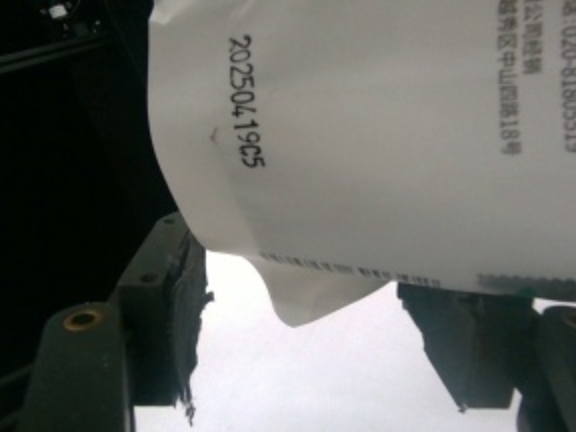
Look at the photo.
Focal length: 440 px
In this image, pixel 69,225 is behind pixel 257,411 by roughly 839 mm.
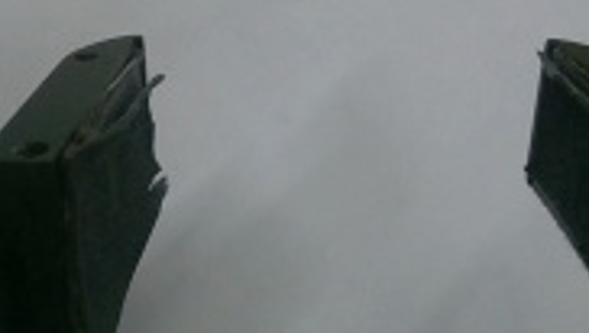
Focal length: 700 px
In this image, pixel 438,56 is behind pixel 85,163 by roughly 84 mm.
